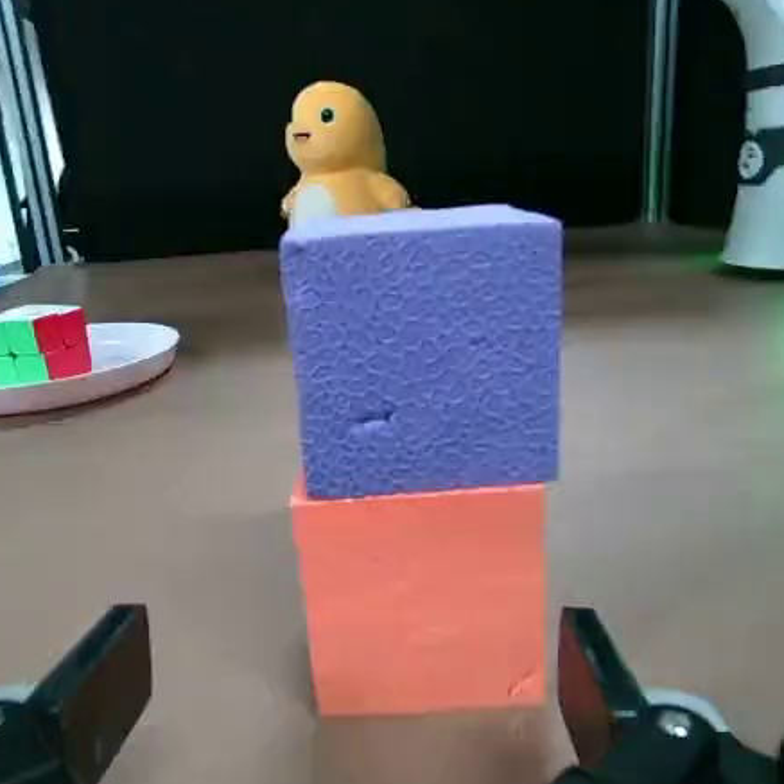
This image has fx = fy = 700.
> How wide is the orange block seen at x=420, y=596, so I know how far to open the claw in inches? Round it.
Around 2 inches
